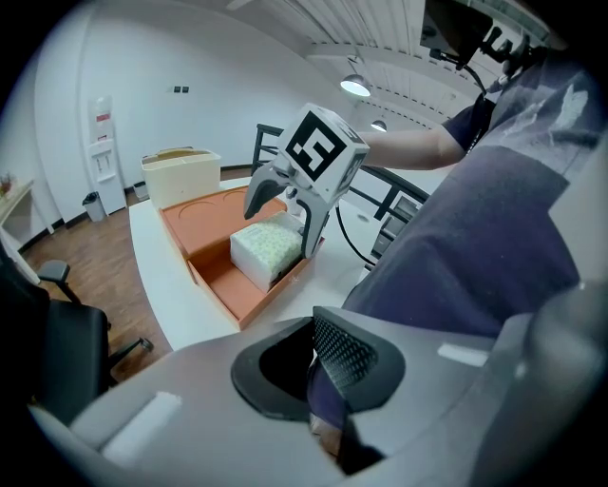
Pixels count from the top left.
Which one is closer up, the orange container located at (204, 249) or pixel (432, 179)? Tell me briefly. The orange container located at (204, 249) is in front.
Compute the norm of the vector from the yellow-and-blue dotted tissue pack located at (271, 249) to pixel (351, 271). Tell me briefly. About 22.2 centimetres.
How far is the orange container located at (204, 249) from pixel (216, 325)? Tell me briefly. My estimate is 11.6 centimetres.
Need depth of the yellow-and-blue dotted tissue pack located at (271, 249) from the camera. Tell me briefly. Roughly 20.3 centimetres.
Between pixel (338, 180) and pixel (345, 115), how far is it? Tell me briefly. That's roughly 439.0 centimetres.
